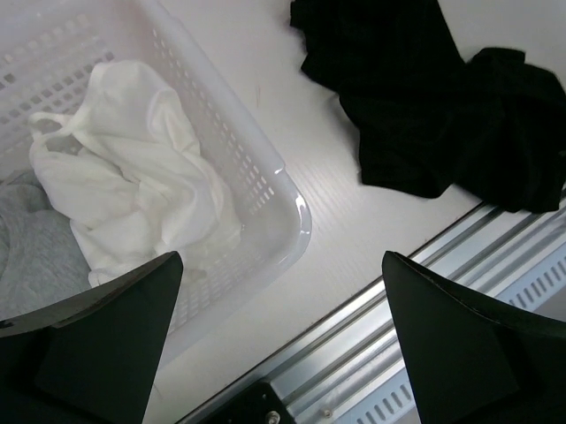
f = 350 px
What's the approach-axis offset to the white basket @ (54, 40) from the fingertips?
7.6 in.
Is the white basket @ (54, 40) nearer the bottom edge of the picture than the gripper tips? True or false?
False.
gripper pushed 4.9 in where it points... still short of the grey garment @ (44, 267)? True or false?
False.
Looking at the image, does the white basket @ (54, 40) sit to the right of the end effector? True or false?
False.
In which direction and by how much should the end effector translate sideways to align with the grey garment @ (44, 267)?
Around 7.2 in to the left.
